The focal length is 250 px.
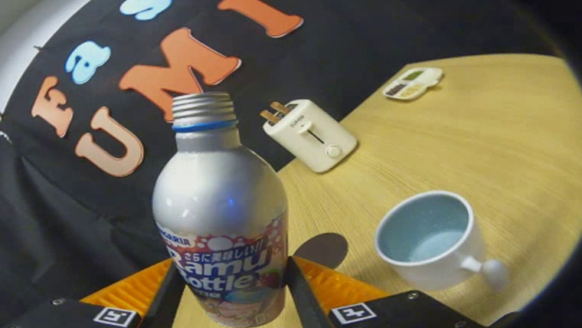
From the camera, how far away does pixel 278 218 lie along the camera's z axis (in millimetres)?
114

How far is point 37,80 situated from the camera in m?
0.69

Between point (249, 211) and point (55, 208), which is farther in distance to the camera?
point (55, 208)

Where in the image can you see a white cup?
[430,242]

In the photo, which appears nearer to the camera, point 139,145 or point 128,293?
point 128,293

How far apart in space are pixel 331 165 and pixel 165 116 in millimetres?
692

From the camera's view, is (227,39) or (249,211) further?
(227,39)

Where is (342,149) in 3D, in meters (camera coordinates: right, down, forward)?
(0.116, -0.036, 0.551)

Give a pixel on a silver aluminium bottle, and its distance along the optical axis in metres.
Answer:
(221, 209), 0.096 metres

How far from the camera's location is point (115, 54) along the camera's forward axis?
0.73 meters

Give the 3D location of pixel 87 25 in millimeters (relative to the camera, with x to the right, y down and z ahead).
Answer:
(-808, -728, 651)

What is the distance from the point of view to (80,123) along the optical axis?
2.731ft

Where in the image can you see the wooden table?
(495, 140)

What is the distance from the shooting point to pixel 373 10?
771mm

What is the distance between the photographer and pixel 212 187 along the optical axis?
9.7cm

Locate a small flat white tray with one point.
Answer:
(413,83)

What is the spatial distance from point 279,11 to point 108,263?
4.954 ft

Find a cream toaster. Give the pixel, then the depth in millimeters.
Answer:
(310, 135), 536 millimeters

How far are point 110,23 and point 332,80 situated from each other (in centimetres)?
92.6

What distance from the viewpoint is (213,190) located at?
9.6 cm

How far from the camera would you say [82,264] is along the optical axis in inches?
31.88

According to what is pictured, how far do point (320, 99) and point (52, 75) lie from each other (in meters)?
1.23
